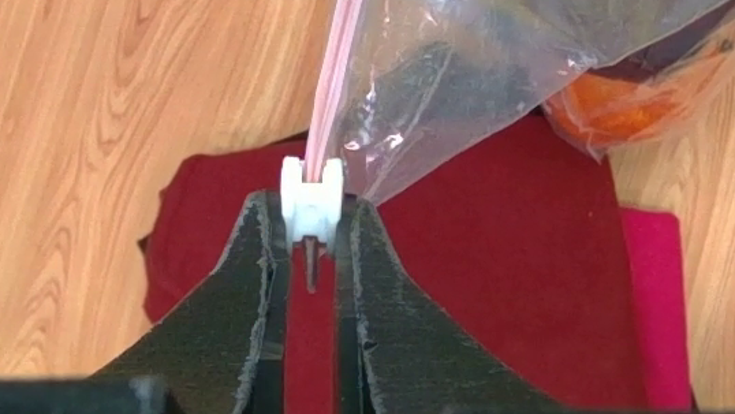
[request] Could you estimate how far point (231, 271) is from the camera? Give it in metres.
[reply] Approximately 0.109 metres.
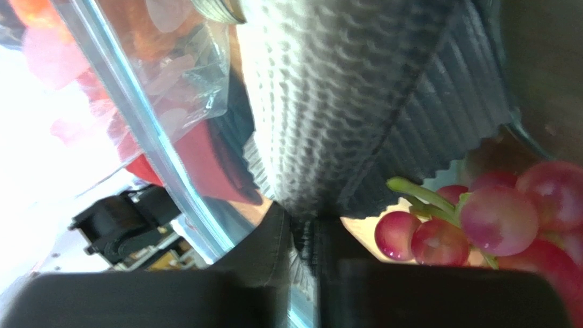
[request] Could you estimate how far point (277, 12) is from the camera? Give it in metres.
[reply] Approximately 0.077 metres.
